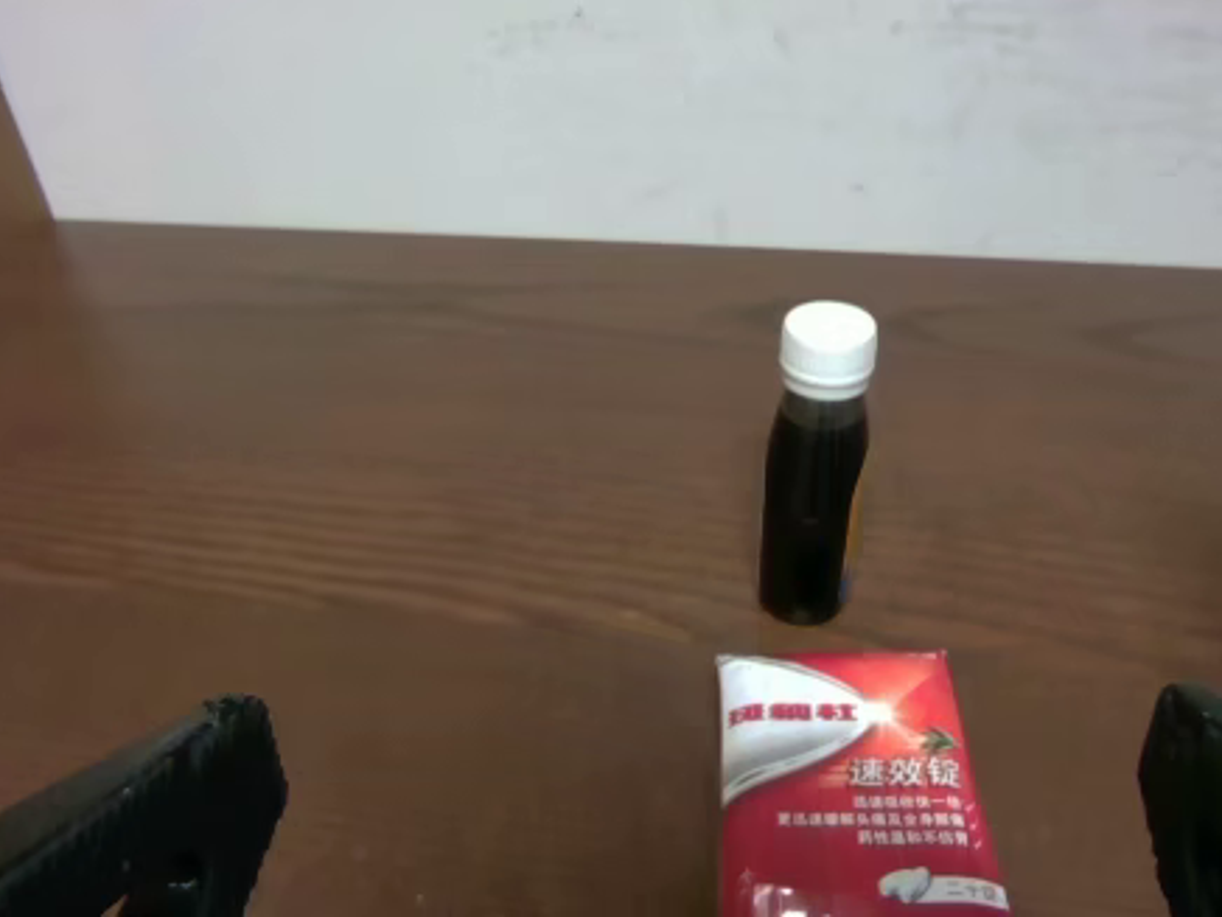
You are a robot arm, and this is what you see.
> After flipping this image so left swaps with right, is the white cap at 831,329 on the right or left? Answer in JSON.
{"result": "left"}
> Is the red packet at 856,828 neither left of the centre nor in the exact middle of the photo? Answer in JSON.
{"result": "yes"}
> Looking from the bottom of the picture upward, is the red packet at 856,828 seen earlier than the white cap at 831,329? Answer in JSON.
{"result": "yes"}
